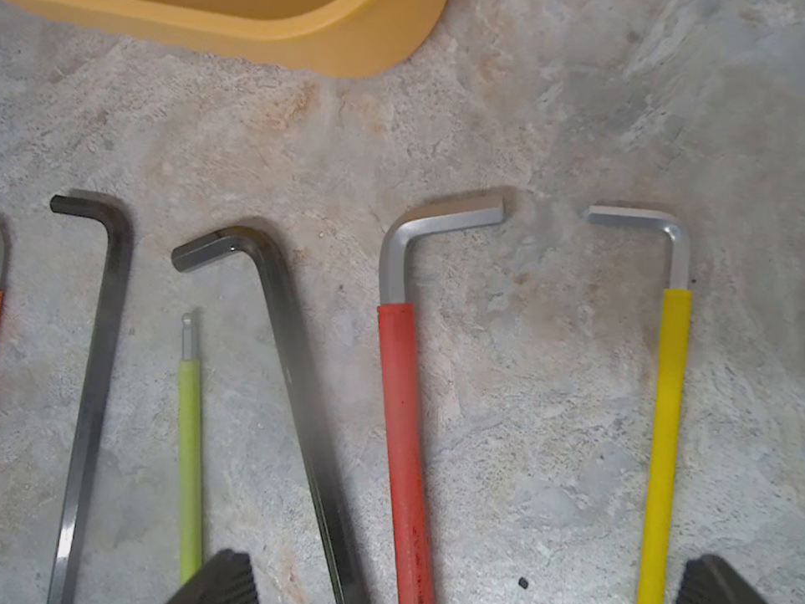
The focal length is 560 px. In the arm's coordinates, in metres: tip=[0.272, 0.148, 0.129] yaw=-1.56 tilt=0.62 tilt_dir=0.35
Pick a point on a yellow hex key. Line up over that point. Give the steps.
Yellow hex key: at (602, 214)
Where the gripper would land: (545, 434)
Error right in the picture ≈ 0.022 m
Error up in the picture ≈ 0.077 m
Picture right, in the arm's axes = (cos(yaw), sin(yaw)) = (cos(-1.56), sin(-1.56)) = (0.011, -1.000)
Picture up, in the arm's axes = (-sin(yaw), cos(yaw)) = (1.000, 0.011)
Move = error right × picture right + error up × picture up = 0.022 × (0.011, -1.000) + 0.077 × (1.000, 0.011) = (0.077, -0.021) m
Target = tip + move = (0.272, 0.148) + (0.077, -0.021) = (0.349, 0.127) m
Distance to move = √(0.077² + (-0.021)²) = 0.080 m
Lined up to begin with (within 0.02 m)? 0.080 ≥ 0.02, so no
